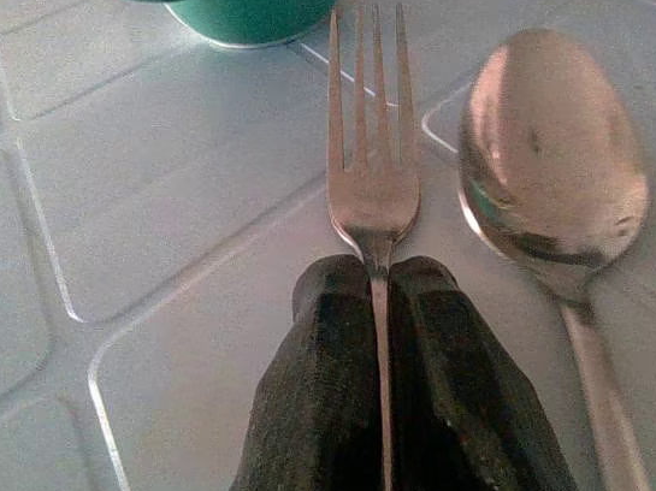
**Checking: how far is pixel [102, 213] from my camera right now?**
around 13.1 centimeters

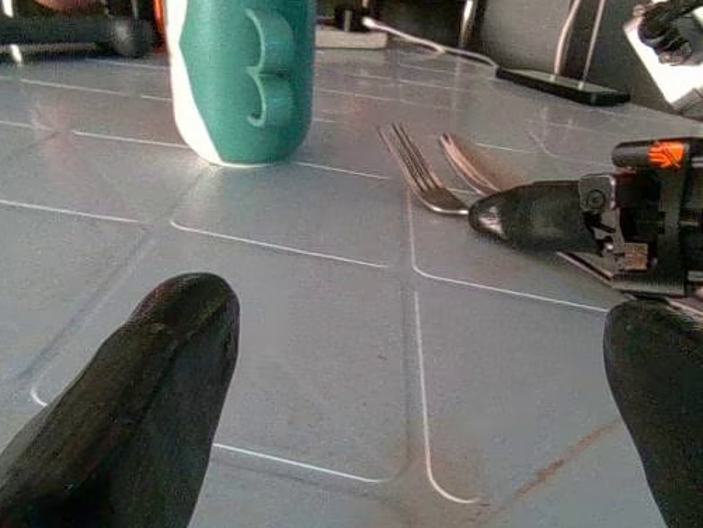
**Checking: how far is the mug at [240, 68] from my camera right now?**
around 27.9 centimeters

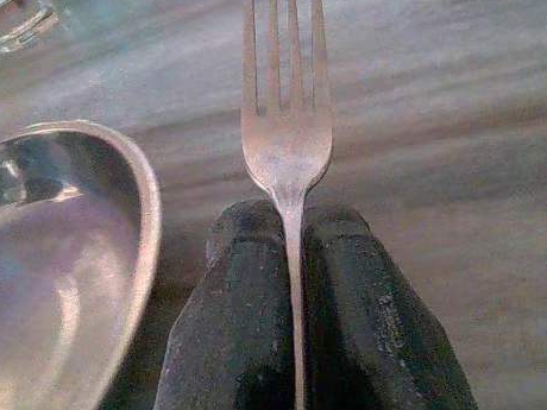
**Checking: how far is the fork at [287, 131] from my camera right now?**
around 12.3 centimeters

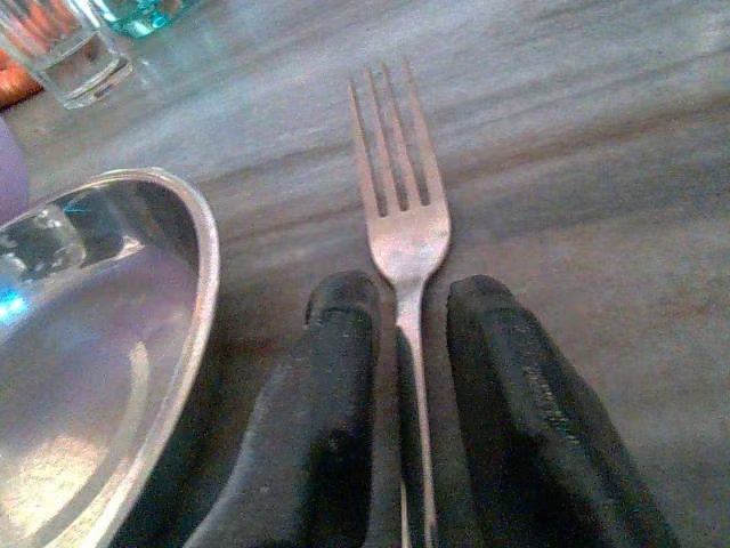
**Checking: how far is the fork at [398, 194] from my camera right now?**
around 13.9 centimeters

